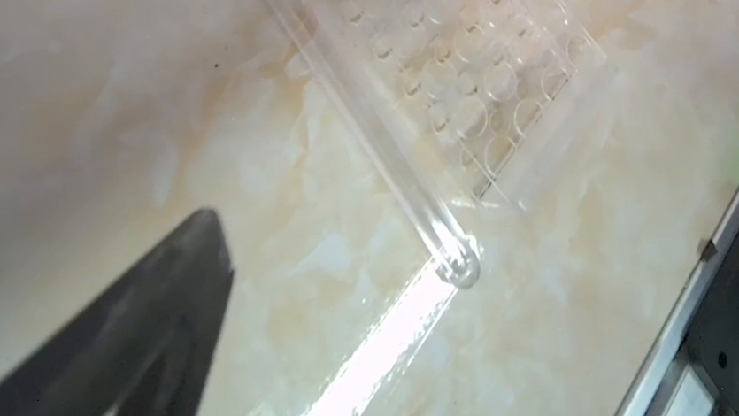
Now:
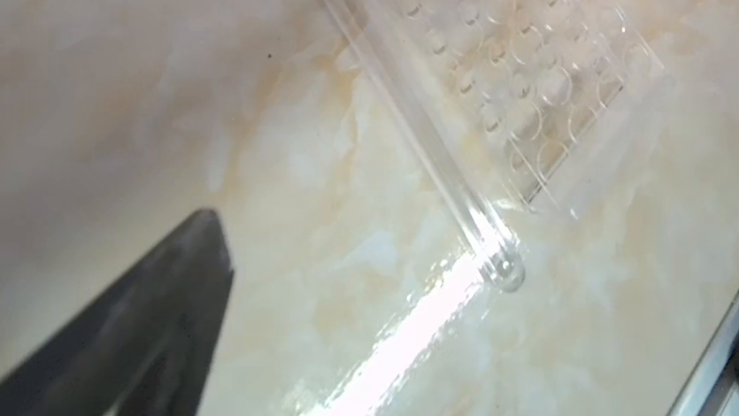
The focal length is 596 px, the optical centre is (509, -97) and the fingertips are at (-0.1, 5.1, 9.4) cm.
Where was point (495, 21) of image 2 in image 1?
[439, 22]
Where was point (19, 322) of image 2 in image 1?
out of view
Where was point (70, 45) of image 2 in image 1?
[7, 61]
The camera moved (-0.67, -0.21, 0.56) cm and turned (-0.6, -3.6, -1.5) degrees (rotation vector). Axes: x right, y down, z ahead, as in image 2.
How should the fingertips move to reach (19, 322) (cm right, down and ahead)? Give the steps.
Same point in image 1: out of view, so can't triangulate
Depth by eye ≈ 17.4 cm
Right of the camera ≈ -14.3 cm
Down from the camera ≈ 11.5 cm
Offset = (right, down, depth) - fingertips = (-14.3, 11.5, 17.4) - (-0.1, 5.1, 9.4) = (-14.2, 6.4, 8.0) cm
Between the fingers? no
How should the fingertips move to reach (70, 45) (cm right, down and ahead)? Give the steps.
Same point in image 1: (7, 61)
Lens distortion: small
With the camera's turn undone = (7, 61) rotated by (0.6, 3.6, 1.5) degrees = (65, 35)
Shift in y = 35 - 45 = -10 px
Pixels from centre = 35 - (-97) = 132 px
Depth = (focal length · move down - pixels from centre · move ahead) / shift = (596 · (-0.21) - 132 · 0.56) / (-10) = (-125.16 - 73.92) / (-10) = -199.08 / (-10) = 19.9 cm
Right of the camera ≈ -14.7 cm
Down from the camera ≈ 4.4 cm
Offset = (right, down, depth) - fingertips = (-14.7, 4.4, 19.9) - (-0.1, 5.1, 9.4) = (-14.6, -0.7, 10.5) cm
Between the fingers? no
